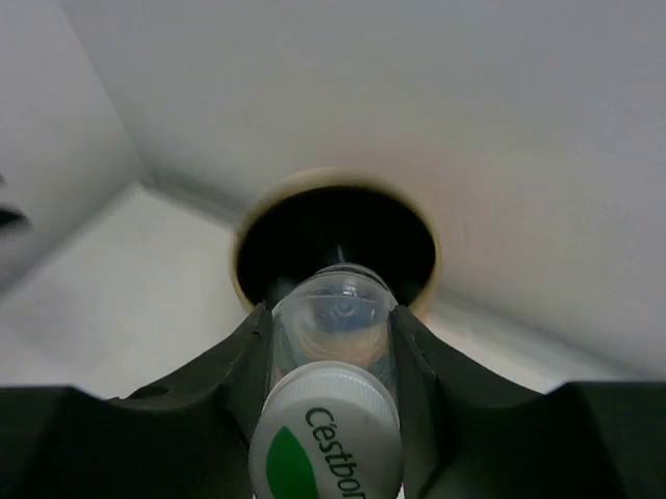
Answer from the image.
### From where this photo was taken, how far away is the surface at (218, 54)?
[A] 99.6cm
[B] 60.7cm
B

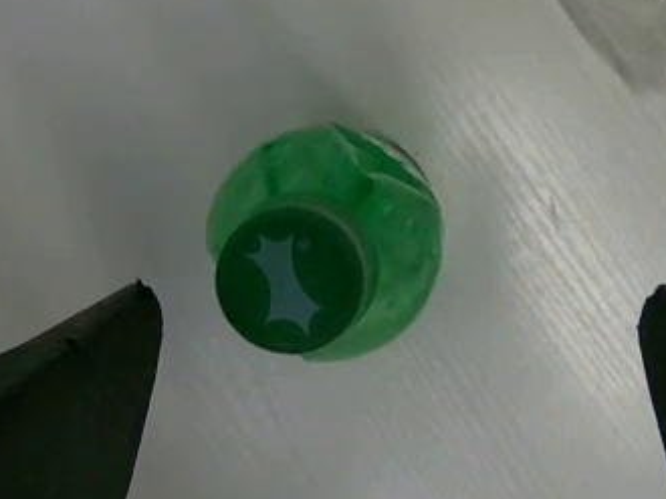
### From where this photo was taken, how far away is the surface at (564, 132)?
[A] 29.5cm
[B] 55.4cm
A

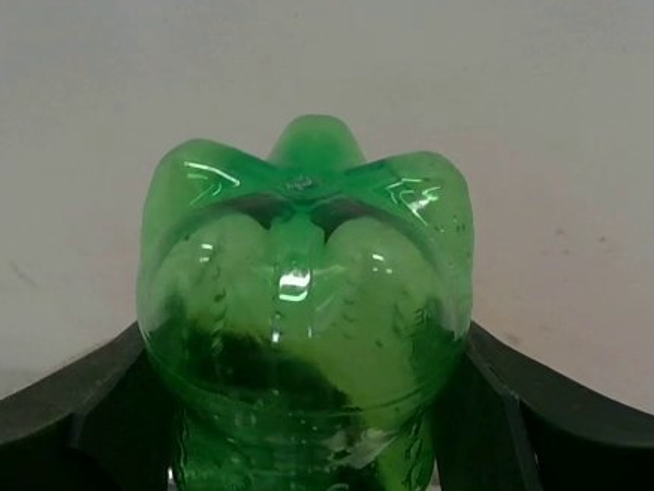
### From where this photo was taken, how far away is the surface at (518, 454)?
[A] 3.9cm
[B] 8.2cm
B

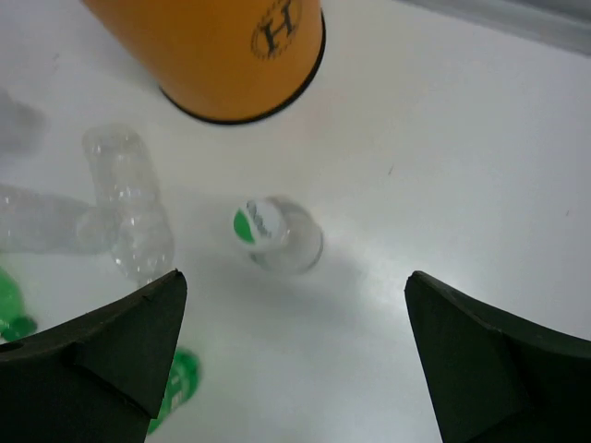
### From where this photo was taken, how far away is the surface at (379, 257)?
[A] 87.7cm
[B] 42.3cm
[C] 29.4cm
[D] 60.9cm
B

